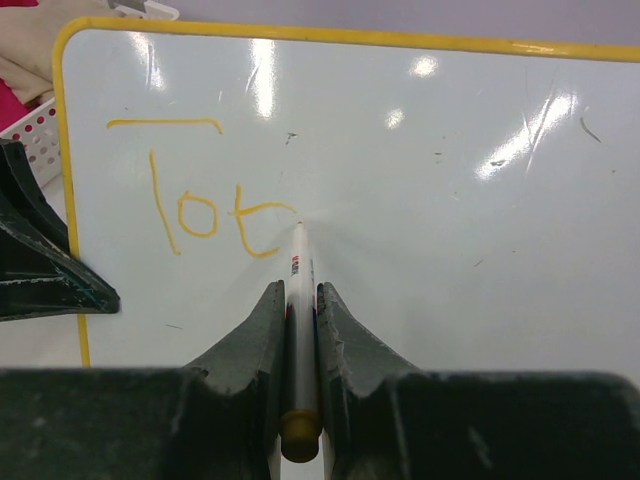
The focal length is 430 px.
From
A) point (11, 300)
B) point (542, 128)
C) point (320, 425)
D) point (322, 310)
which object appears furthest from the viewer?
point (11, 300)

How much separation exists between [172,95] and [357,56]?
96 mm

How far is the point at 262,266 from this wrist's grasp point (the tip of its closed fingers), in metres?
0.083

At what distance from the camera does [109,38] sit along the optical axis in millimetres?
216

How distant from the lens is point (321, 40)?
7.41 inches

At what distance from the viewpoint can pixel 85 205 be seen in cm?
25.2

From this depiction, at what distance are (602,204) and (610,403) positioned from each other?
0.189m

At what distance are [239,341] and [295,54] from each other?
0.146 metres

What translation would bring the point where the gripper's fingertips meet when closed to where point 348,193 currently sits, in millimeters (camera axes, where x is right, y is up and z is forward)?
(19, 39, 54)

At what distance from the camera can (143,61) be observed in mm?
215

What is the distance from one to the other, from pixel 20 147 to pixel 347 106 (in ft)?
0.709

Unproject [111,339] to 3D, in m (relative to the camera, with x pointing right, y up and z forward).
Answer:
(-0.137, -0.065, 0.278)

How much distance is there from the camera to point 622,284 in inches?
7.81

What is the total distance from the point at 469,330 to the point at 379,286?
1.89 inches

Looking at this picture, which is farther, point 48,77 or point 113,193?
point 48,77

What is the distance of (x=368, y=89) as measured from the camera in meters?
0.188

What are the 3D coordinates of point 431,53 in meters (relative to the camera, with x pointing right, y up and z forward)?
(0.046, 0.077, 0.179)

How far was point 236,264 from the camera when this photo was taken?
23.3 cm

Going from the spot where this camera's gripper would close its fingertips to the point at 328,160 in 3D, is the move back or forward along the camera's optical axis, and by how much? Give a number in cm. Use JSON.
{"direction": "forward", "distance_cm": 5.3}

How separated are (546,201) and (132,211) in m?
0.213

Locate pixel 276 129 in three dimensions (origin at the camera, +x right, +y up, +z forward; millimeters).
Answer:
(-21, 52, 205)

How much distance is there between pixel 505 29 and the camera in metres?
0.482

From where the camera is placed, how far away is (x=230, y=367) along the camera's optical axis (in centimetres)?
7.6

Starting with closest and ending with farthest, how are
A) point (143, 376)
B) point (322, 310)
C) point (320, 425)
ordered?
point (143, 376) → point (320, 425) → point (322, 310)

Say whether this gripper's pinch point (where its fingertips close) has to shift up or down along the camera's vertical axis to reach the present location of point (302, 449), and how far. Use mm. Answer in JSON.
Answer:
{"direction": "down", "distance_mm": 25}
